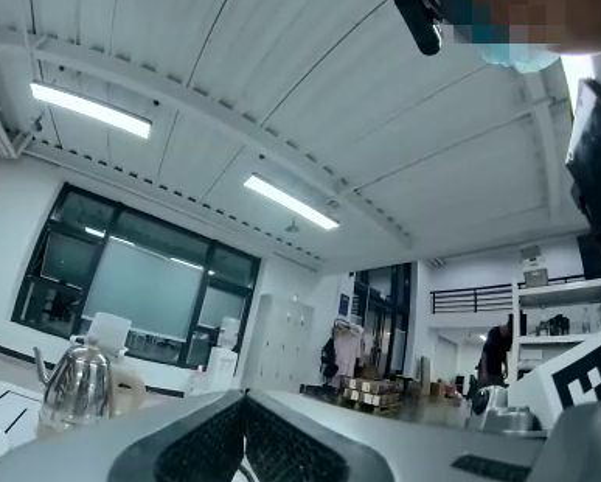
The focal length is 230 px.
Which object, the spot at pixel (219, 73) or the spot at pixel (328, 271), has more distance to the camera?

the spot at pixel (328, 271)

Which of the spot at pixel (303, 375) and the spot at pixel (28, 252) is at the greater distance from the camera?

the spot at pixel (303, 375)

Camera-to-spot at pixel (48, 195) range? Report lengths in centimeters.

~209 cm

From this vantage point, how far off is the spot at pixel (78, 363)? Report lengths in centimeters.

~27 cm

how far away is the spot at pixel (236, 153) from the camera in this shot
Report lengths in centimeters.

~244 cm

Estimate how far the spot at pixel (303, 375) lies from the spot at pixel (236, 153) in the physical scene. Report lengths in centimeters.

~381 cm

Let me check the distance from the spot at pixel (328, 271) to the spot at pixel (78, 363). Report lengths in centimeters.

~451 cm

